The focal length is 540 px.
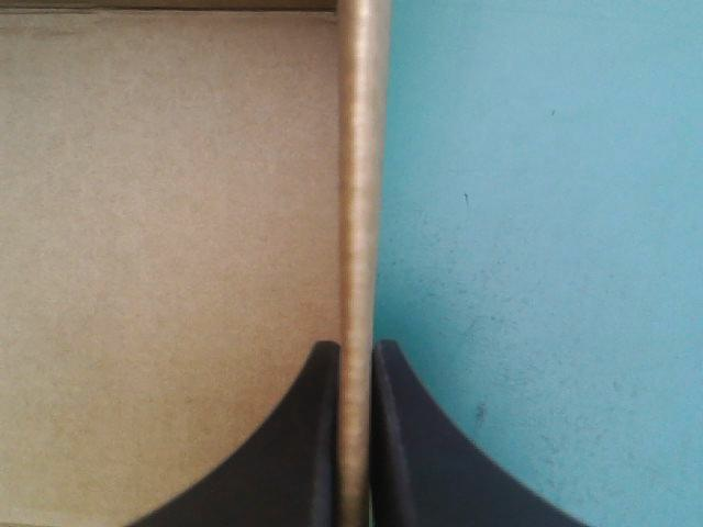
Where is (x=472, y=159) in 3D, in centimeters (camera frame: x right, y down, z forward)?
(8.9, -5.7, 39.6)

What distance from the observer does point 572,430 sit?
1.074 feet

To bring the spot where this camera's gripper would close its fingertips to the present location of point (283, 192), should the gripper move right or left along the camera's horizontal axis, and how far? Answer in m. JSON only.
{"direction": "left", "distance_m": 0.021}

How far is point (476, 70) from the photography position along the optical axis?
1.371ft

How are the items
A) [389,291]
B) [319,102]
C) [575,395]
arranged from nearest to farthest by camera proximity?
[319,102], [575,395], [389,291]

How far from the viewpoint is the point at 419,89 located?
42.3 cm

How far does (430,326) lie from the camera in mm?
364

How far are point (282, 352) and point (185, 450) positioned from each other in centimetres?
4.4

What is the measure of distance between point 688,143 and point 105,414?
0.381 metres

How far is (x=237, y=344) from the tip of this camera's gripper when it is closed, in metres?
0.057

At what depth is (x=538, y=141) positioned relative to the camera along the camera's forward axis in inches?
15.36

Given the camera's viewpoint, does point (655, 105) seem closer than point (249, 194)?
No

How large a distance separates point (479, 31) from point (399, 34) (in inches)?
2.48

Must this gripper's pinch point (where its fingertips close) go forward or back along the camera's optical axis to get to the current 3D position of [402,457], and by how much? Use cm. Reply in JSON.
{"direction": "back", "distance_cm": 4.6}

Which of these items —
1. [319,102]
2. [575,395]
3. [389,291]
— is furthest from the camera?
[389,291]

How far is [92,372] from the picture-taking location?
0.174 m

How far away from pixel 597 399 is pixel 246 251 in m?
0.261

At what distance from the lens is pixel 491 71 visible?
41.5 cm

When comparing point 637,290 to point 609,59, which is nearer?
point 637,290

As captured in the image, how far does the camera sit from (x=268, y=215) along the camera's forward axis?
0.164m

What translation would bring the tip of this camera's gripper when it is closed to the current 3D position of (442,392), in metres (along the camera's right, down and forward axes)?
(0.058, 0.067, 0.227)

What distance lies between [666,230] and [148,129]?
0.326m

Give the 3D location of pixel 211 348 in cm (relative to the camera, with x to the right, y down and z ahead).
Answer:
(-4.3, 3.4, 16.8)

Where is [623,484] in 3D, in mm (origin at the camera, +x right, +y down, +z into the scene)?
(156, 141, 313)

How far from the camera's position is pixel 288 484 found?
0.068 m

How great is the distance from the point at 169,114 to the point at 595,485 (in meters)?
0.306

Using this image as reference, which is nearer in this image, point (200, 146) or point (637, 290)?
point (200, 146)
